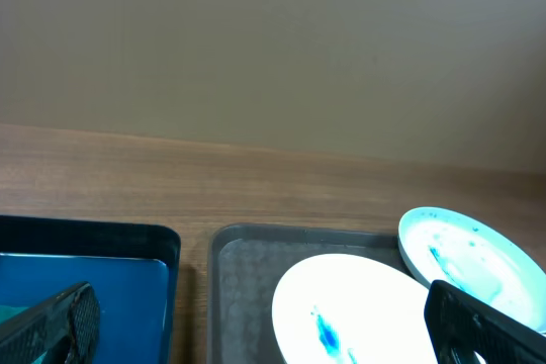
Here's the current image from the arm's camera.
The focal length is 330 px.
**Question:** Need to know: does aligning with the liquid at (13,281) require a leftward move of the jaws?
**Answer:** yep

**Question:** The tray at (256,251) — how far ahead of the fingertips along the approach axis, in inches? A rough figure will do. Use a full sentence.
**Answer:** The gripper's remaining advance to be level with the tray at (256,251) is 9 inches.

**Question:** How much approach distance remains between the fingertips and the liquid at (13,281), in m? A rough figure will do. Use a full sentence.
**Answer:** The approach depth from the fingertips to the liquid at (13,281) is about 0.14 meters.

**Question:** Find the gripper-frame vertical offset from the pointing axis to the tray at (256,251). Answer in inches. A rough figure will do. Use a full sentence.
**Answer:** The gripper's vertical error to the tray at (256,251), expressed in its own frame, is 6 inches down.

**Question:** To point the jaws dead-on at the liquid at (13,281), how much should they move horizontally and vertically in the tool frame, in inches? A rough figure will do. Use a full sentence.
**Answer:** In the end effector's frame, pointing the fingers straight at the liquid at (13,281) calls for a shift of 8 inches to the left and 5 inches down.

